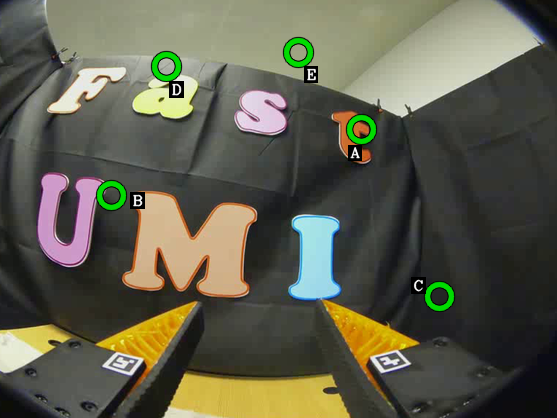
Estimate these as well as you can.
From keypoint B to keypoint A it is 925 mm.
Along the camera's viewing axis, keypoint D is 644 mm out.
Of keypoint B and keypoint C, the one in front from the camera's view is keypoint B.
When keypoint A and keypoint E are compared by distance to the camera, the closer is keypoint A.
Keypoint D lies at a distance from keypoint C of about 1431 mm.
